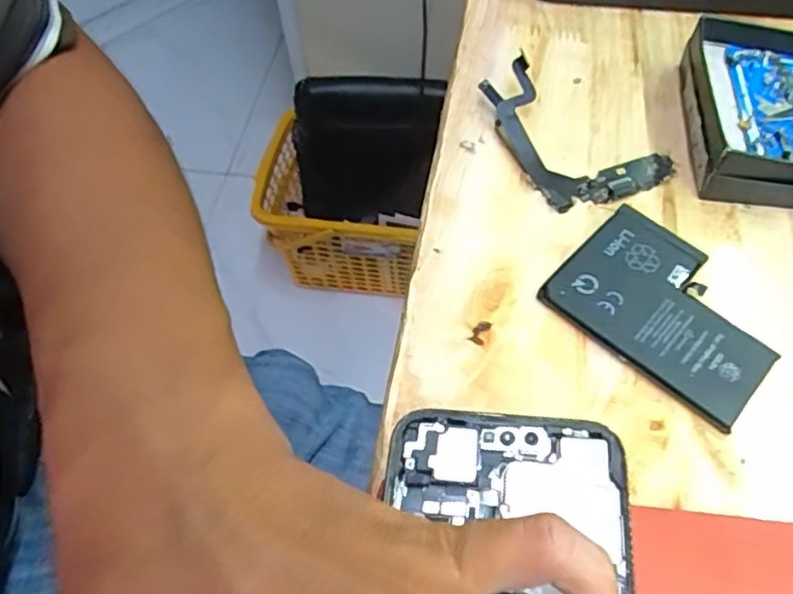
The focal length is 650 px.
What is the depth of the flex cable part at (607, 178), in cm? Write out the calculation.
Edges: (482, 80), (641, 192)
True span ≈ 9.3 cm
Span in the image = sqrt((641 - 482)^2 + (192 - 80)^2) = 194 px
Depth = focal length * true span / span in the image = 650 * 9.3 / 194 = 31.2 cm
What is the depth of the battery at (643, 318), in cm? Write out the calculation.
Edges: (578, 247), (763, 380)
True span ≈ 9.2 cm
Span in the image = sqrt((763 - 578)^2 + (380 - 247)^2) = 228 px
Depth = focal length * true span / span in the image = 650 * 9.2 / 228 = 26.2 cm
